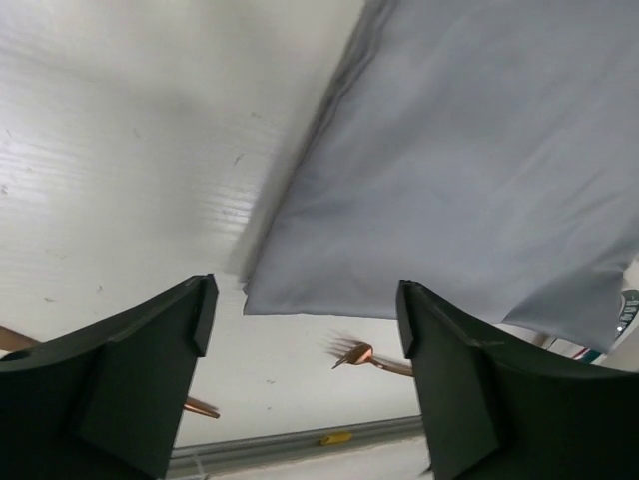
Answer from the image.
**Question:** Is it the case that pixel (526, 356) is closer to the camera than pixel (293, 433)?
**Answer:** yes

**Question:** Given 10 centimeters, is pixel (96, 245) nearer the camera than that?
**Answer:** no

**Question:** Estimate the distance from the camera to pixel (436, 350). (Unit: centimetres)
**Answer:** 10.4 centimeters

**Question:** How far away does pixel (248, 397) sit from the point where this was shot? (Unit: centimetres)
**Answer:** 34.5 centimeters

**Question:** Depth reading at pixel (417, 241)? (Unit: centimetres)
**Answer:** 31.2 centimeters

**Question:** Please report the distance between the lens and pixel (432, 150). (Unit: centimetres)
**Answer:** 26.5 centimeters

